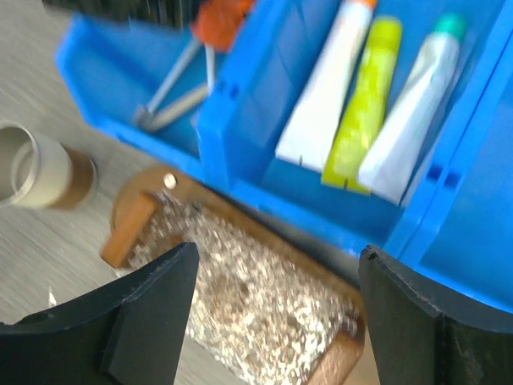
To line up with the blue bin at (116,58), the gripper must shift left.
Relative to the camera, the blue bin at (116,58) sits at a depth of 33.9 cm.
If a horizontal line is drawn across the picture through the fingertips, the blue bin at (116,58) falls above it.
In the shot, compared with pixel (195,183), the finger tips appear lower.
